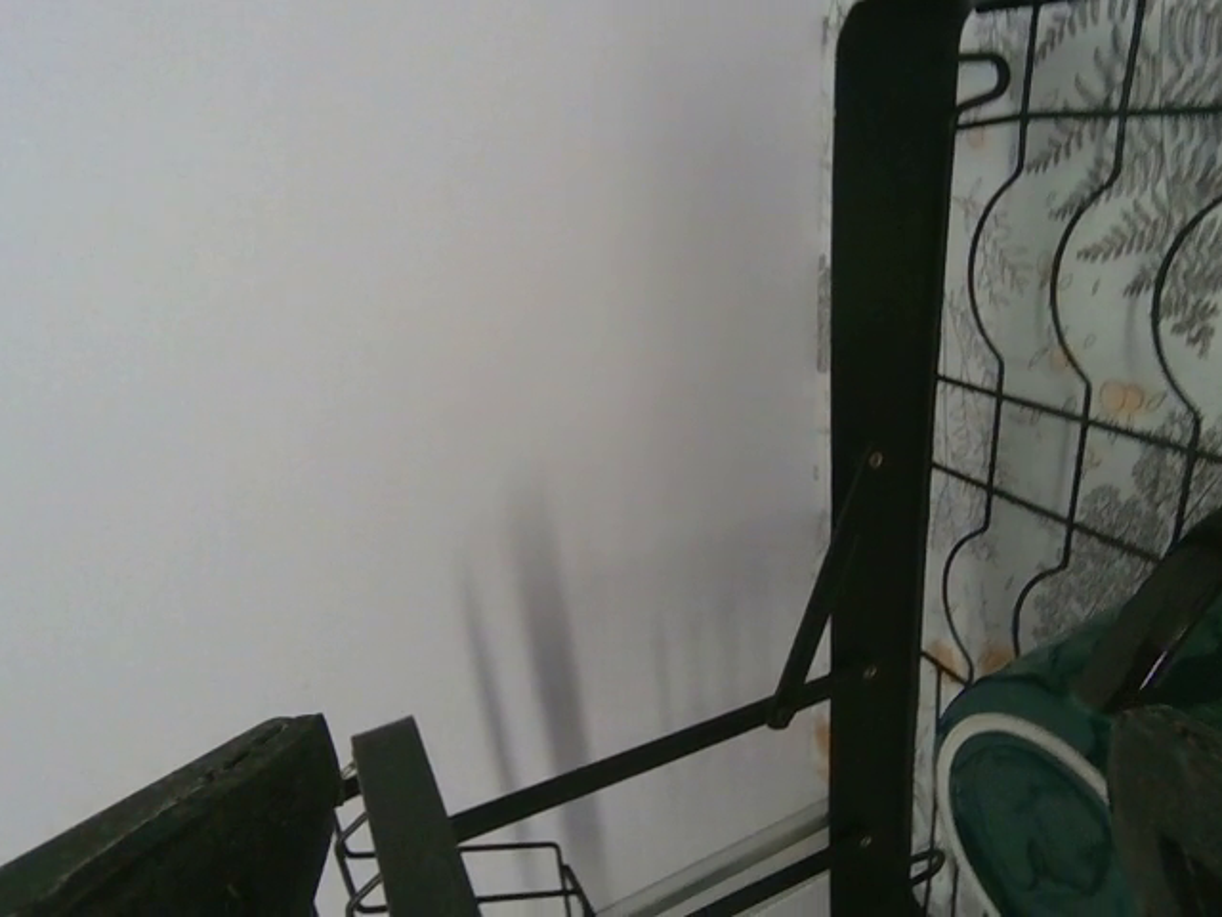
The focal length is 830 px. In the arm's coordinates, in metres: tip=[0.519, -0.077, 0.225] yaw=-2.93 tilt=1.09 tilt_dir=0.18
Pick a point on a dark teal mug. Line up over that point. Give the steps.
Dark teal mug: at (1213, 648)
Spot straight below the gripper: right of the image
Offset right in the image ≈ -0.025 m
Offset up in the image ≈ -0.055 m
Image right, in the arm's axes = (cos(yaw), sin(yaw)) = (cos(-2.93), sin(-2.93)) = (-0.978, -0.210)
Image up, in the arm's axes = (-sin(yaw), cos(yaw)) = (0.210, -0.978)
Move = offset right * image right + offset up * image up = -0.025 * (-0.978, -0.210) + (-0.055) * (0.210, -0.978) = (0.013, 0.059) m
New position = tip + move = (0.519, -0.077) + (0.013, 0.059) = (0.532, -0.018) m
Length of the move = sqrt(0.013^2 + 0.059^2) = 0.060 m
Lined up to begin with (within 0.02 m)? 0.060 >= 0.02, so no
